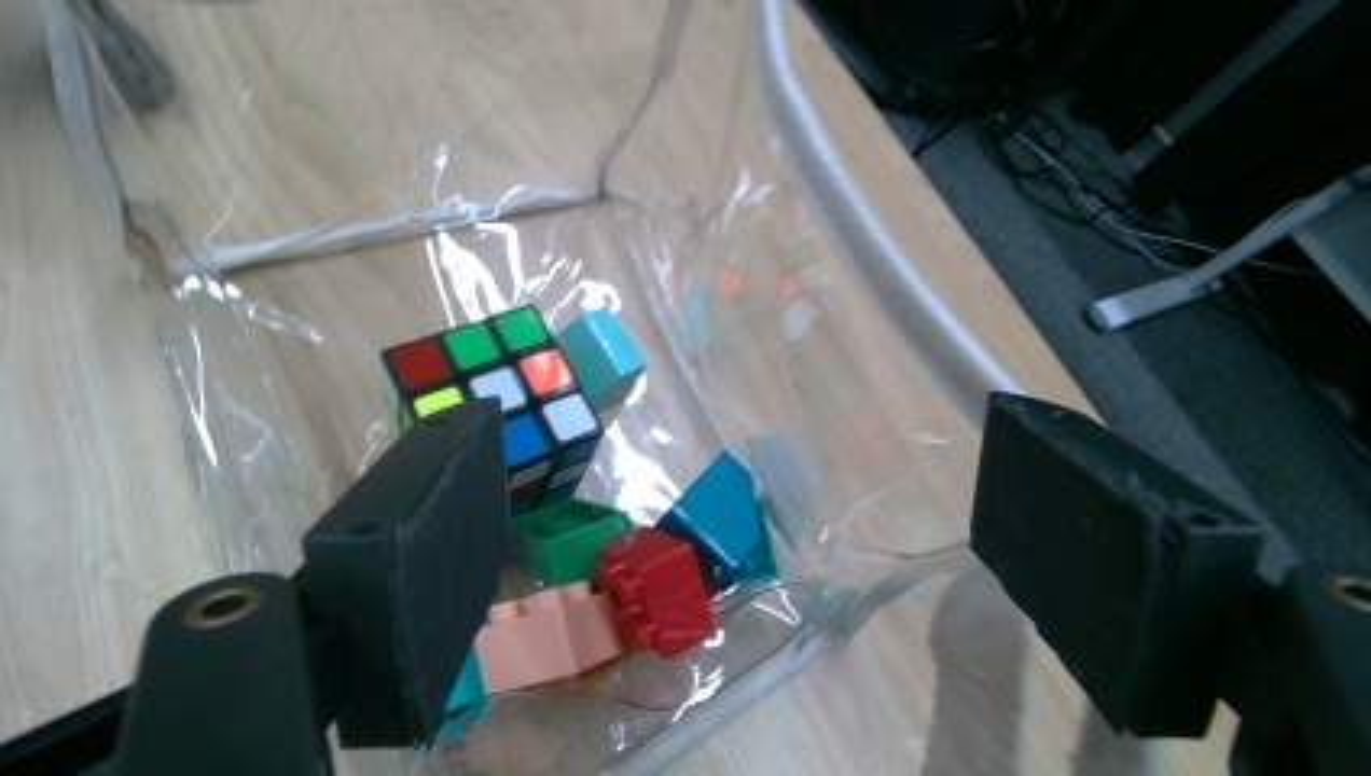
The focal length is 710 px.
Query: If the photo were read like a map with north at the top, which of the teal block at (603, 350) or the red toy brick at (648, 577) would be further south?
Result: The red toy brick
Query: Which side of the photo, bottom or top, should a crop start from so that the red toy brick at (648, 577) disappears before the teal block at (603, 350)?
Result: Bottom
